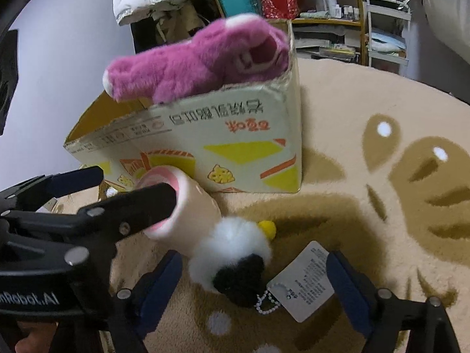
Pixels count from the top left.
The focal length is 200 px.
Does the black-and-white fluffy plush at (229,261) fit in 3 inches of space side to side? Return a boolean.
true
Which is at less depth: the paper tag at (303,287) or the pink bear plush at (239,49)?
the pink bear plush
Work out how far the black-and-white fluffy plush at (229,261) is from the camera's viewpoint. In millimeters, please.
roughly 120 millimeters
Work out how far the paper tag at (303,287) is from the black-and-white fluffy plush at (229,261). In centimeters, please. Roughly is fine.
roughly 6 centimeters
